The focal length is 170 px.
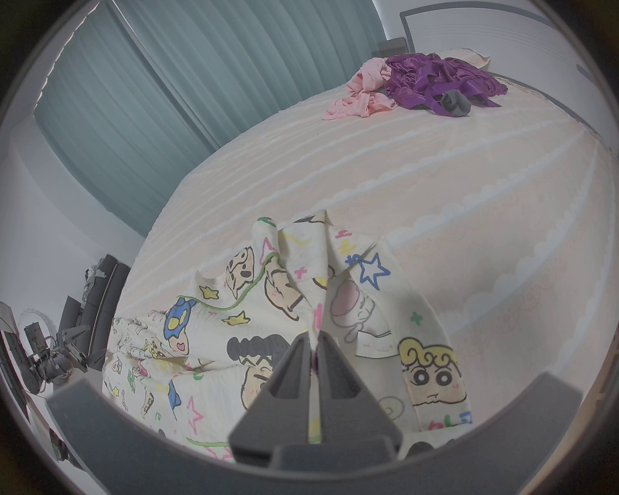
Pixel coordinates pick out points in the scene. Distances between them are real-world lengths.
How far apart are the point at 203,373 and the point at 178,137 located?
181.7 centimetres

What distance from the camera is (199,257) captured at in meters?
0.247

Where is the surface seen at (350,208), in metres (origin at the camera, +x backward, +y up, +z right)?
(-0.170, 0.041, 0.043)

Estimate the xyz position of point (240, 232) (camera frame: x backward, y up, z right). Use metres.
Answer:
(-0.230, 0.022, -0.099)

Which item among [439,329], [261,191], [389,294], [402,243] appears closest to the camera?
[439,329]

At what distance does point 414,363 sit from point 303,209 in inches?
7.13

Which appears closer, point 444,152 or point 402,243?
point 402,243

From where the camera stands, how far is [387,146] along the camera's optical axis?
0.679ft

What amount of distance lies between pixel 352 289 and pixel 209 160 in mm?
1161

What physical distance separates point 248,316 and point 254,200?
0.203 metres

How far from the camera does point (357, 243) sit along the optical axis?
12.6 centimetres

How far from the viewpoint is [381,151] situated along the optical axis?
20.5 centimetres

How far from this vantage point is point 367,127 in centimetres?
26.7

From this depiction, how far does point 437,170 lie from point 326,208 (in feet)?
0.444

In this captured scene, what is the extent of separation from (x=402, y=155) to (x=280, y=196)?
17.9 centimetres

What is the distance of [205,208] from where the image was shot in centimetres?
36.3

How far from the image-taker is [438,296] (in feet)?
0.308

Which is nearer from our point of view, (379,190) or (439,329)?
(439,329)

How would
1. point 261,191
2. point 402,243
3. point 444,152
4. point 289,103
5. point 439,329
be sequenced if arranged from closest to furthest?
point 439,329
point 402,243
point 444,152
point 261,191
point 289,103

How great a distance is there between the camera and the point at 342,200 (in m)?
0.181

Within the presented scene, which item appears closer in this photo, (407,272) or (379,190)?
(407,272)

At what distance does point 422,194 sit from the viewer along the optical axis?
142 millimetres

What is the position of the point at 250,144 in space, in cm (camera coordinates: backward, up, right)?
(-56.1, 39.8, -22.4)
